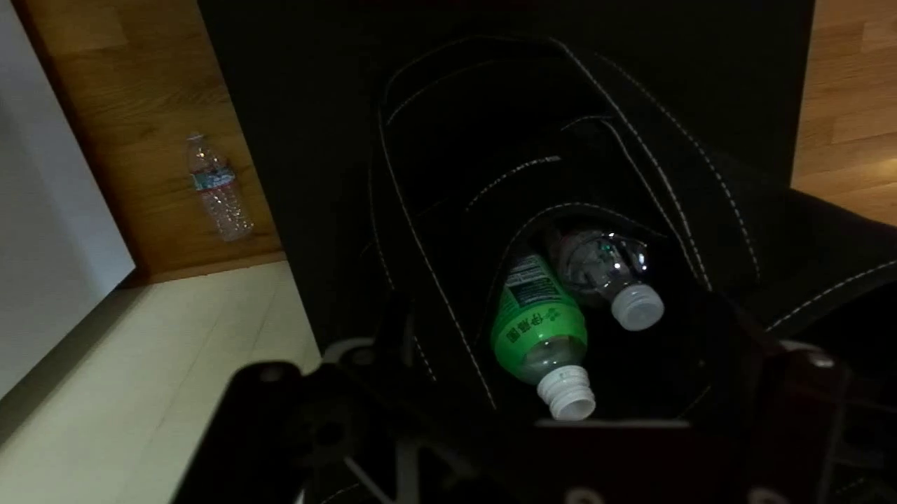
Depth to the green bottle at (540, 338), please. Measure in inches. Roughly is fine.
Roughly 12 inches.
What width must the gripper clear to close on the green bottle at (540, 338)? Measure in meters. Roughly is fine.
Roughly 0.06 meters.
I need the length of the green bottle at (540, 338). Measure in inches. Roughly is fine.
Roughly 4 inches.
